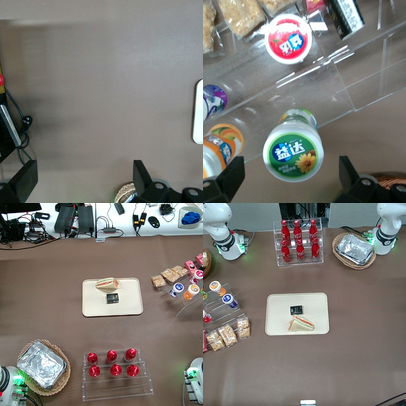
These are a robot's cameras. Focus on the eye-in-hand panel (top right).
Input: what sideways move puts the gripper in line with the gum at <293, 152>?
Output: right by 0.1 cm
